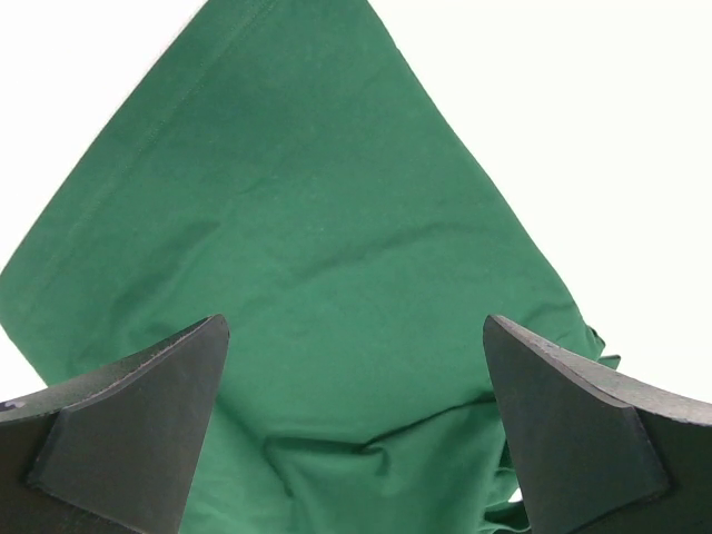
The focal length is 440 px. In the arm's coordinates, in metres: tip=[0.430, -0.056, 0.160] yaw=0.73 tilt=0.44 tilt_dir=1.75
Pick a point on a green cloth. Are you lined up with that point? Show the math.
Green cloth: at (280, 184)
Where the gripper would land: (302, 193)
Offset right in the image ≈ -0.012 m
Offset up in the image ≈ 0.007 m
Image right, in the arm's axes = (cos(yaw), sin(yaw)) = (cos(0.73), sin(0.73)) = (0.745, 0.667)
Image up, in the arm's axes = (-sin(yaw), cos(yaw)) = (-0.667, 0.745)
Move = offset right × image right + offset up × image up = -0.012 × (0.745, 0.667) + 0.007 × (-0.667, 0.745) = (-0.014, -0.003) m
Target = tip + move = (0.430, -0.056) + (-0.014, -0.003) = (0.416, -0.059) m
Length of the move = √((-0.014)² + (-0.003)²) = 0.014 m
Lined up (within 0.02 m)? 0.014 < 0.02, so yes
